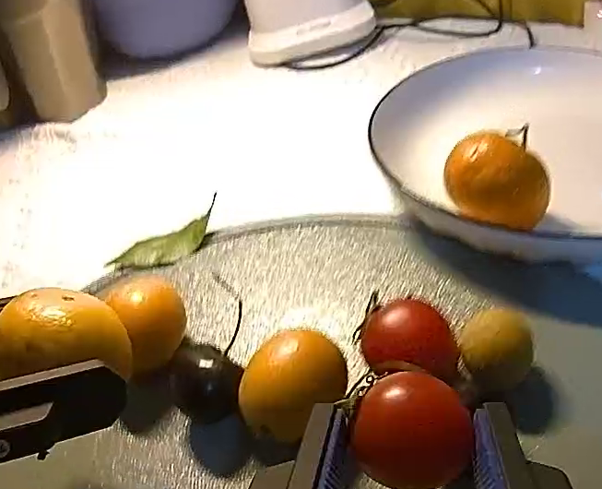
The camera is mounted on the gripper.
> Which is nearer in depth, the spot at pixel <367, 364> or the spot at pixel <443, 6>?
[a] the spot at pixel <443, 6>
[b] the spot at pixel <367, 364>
[b]
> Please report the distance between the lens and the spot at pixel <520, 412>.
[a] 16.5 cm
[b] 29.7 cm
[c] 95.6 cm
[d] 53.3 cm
[a]
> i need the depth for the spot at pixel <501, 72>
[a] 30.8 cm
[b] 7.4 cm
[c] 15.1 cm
[a]
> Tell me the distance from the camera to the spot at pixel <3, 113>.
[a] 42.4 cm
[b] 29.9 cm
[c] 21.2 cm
[a]
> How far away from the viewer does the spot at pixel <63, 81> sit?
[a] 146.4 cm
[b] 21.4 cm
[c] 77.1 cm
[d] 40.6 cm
[d]
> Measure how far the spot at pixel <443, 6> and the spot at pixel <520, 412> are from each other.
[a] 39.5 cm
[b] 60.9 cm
[a]
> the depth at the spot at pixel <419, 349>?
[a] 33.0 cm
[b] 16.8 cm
[b]
